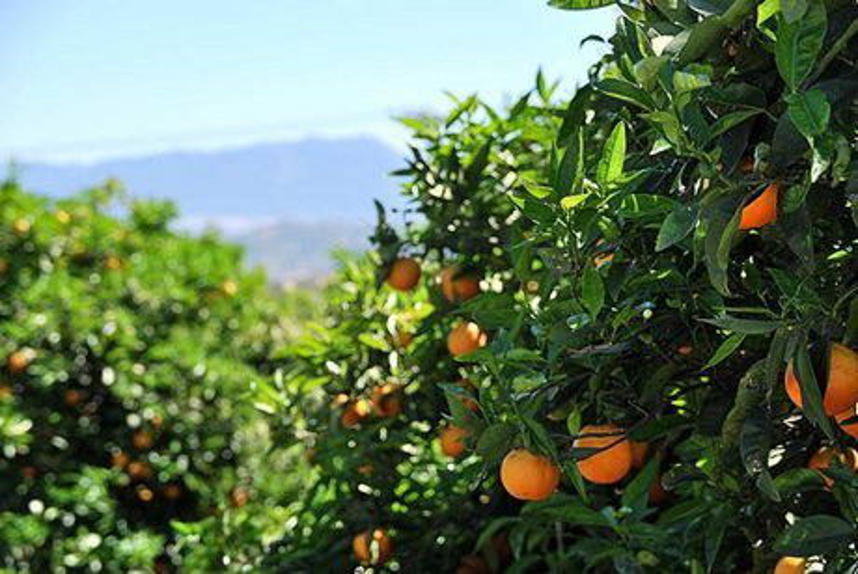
Query: What's the real length of the green leaf located at (720, 239), longest dimension (m)? Round it. Leave out the unit.
Result: 0.1
Query: Let me know whether the orange located at (607, 455) exceeds 0.2 meters in width.
Result: Nope
Query: Not the pixel distance, the real one: how far is the orange located at (607, 455) from the green leaf located at (720, 239) (m)? Round it. Leave out the unit.
Result: 0.5
